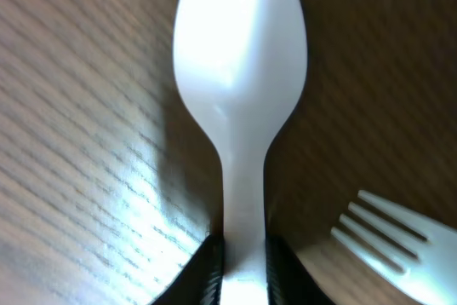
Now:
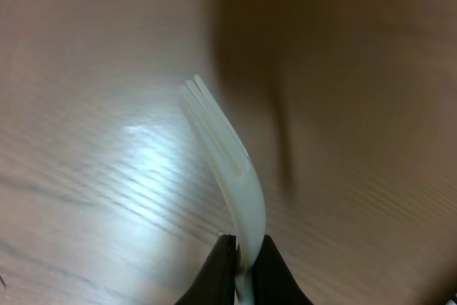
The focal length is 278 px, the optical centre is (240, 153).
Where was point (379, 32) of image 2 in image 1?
out of view
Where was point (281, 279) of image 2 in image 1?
on the gripper
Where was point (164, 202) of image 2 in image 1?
out of view
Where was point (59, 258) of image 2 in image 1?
out of view
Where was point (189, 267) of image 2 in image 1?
out of view
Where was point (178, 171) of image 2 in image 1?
out of view
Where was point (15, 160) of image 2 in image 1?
out of view
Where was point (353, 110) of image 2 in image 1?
out of view
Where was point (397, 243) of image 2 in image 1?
out of view
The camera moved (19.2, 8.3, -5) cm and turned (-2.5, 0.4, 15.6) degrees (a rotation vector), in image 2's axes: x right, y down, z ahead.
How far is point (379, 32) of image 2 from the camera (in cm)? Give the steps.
Same point in image 1: out of view, so can't triangulate
Estimated depth ≈ 16.6 cm
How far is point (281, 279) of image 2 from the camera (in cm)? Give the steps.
Same point in image 1: it moves with the camera, so can't triangulate
Estimated depth ≈ 6.3 cm
